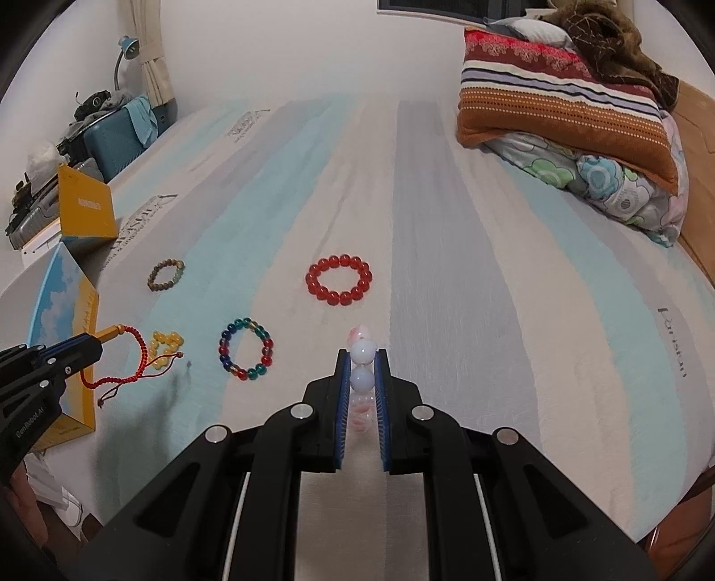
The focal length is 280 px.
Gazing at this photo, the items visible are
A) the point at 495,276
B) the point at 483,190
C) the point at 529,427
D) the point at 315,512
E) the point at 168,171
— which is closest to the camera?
the point at 315,512

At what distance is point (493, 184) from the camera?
0.53 m

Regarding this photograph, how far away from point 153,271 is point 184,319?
124 millimetres

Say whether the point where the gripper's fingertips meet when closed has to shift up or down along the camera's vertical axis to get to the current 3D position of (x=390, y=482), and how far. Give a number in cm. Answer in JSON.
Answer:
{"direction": "down", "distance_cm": 11.4}

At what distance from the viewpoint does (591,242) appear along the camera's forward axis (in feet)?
1.33

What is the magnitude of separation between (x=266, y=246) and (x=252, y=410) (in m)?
0.22

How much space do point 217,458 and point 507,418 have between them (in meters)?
0.24

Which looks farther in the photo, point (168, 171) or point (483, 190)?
point (168, 171)

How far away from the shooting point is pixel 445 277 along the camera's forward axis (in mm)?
326

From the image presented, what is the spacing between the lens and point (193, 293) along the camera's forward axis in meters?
0.30

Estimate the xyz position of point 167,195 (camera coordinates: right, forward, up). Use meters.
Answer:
(-0.460, 0.491, 0.221)

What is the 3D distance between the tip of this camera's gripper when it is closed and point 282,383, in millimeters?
135

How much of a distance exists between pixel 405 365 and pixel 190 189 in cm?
58.3

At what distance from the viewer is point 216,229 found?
38.8 centimetres

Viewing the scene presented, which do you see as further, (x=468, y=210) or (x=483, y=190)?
(x=483, y=190)

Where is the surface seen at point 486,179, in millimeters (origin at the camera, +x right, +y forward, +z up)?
(277, 545, 253)

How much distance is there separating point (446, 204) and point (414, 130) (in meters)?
0.42

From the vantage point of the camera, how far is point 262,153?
0.61 meters

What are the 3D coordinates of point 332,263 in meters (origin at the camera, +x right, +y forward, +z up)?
(-0.039, 0.330, 0.033)

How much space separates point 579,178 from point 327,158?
661 mm

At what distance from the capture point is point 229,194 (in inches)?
18.44

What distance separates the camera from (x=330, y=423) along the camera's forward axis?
0.07 m

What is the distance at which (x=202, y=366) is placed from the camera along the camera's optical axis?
0.771 feet

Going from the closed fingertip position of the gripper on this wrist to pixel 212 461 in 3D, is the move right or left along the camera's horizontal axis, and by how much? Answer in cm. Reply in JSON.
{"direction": "left", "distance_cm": 3.8}

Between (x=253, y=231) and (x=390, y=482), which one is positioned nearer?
(x=390, y=482)

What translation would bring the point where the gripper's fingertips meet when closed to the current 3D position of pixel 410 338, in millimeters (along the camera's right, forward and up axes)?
(43, 137, -10)

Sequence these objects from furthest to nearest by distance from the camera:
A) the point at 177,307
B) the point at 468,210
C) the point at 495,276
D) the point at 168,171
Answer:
the point at 168,171
the point at 468,210
the point at 495,276
the point at 177,307
